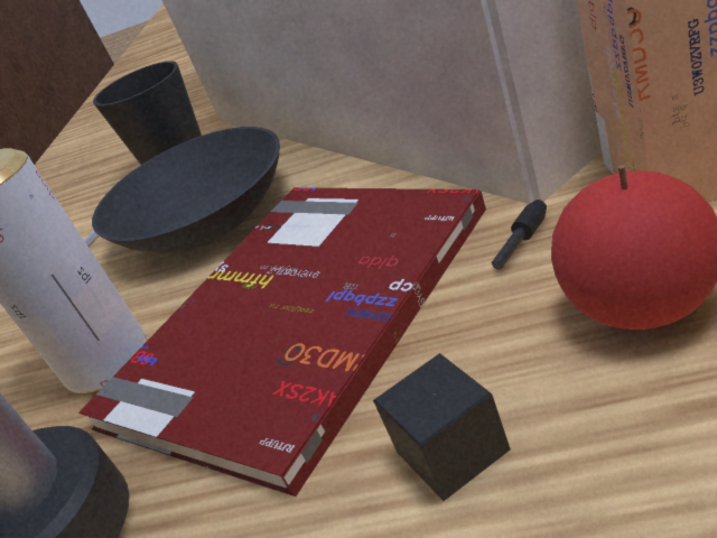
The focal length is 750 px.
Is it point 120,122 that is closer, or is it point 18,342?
point 18,342

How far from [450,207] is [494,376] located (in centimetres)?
12.6

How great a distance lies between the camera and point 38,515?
1.003ft

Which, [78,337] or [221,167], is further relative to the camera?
[221,167]

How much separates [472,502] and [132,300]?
291 millimetres

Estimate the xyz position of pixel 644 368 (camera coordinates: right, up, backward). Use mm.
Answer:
(117, -41, -307)

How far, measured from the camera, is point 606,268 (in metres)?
0.292

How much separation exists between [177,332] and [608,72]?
0.869 ft

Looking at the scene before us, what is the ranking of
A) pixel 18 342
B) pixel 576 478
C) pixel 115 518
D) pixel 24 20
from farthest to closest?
pixel 24 20, pixel 18 342, pixel 115 518, pixel 576 478

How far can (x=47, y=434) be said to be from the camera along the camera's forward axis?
1.139 feet

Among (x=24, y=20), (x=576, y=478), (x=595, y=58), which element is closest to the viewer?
(x=576, y=478)

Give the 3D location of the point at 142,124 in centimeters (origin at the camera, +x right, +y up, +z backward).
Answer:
(-17.0, 11.3, -59.0)

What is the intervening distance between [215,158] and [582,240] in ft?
1.172

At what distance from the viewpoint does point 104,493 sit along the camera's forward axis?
322 millimetres

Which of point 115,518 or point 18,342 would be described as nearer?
point 115,518

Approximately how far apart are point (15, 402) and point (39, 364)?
0.032 meters

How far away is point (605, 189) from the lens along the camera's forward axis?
12.02 inches

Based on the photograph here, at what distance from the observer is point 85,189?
2.244 feet

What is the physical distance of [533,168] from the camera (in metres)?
0.413

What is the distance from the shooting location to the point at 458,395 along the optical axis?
0.282 metres

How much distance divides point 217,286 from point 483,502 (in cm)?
22.1

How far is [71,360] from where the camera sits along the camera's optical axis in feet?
1.326

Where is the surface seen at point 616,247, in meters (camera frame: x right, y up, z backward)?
(0.100, 0.008, -0.289)
